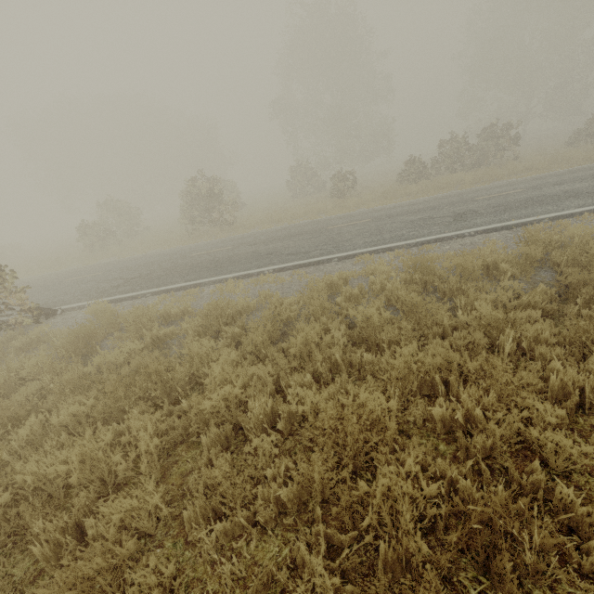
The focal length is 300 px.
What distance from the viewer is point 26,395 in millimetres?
5148

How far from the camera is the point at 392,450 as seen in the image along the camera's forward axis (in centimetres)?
292

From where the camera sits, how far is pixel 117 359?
568cm

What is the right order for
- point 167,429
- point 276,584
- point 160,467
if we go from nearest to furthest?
point 276,584 → point 160,467 → point 167,429

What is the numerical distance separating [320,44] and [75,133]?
34.9m

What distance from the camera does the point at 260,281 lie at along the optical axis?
27.1 feet

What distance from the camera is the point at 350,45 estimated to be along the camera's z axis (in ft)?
92.4

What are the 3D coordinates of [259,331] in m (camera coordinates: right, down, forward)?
(-0.59, 0.55, 4.68)

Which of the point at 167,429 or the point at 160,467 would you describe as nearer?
the point at 160,467

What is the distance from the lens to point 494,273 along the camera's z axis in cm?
601

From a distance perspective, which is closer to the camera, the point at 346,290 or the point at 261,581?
the point at 261,581

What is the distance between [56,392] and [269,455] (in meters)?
3.62

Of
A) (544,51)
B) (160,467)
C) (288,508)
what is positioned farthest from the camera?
(544,51)

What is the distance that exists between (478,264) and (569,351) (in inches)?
77.6

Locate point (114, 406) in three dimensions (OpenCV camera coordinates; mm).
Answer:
(-2607, 1559, 4246)

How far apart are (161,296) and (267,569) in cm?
768

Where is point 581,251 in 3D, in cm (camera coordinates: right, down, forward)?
(519, -84, 542)

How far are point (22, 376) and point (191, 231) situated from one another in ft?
51.4

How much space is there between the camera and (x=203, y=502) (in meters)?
2.75

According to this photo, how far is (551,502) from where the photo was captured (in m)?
2.45

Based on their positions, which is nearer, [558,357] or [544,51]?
[558,357]

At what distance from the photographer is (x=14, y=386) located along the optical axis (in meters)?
5.51
